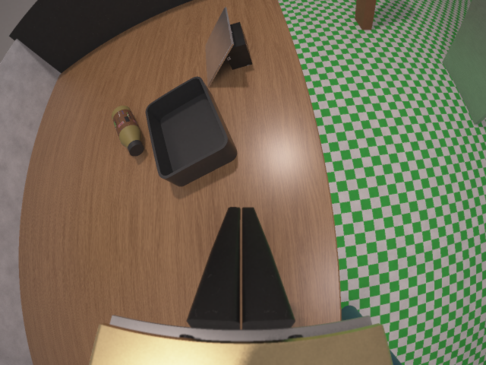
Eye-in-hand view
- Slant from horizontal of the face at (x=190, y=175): 90 deg
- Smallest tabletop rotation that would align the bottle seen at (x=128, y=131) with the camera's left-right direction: 54 deg
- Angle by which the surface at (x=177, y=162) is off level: 0 deg
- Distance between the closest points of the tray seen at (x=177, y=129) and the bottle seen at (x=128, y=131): 0.03 metres
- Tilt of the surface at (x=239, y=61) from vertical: 0 deg
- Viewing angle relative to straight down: 22 deg
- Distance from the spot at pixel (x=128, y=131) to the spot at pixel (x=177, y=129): 0.10 metres
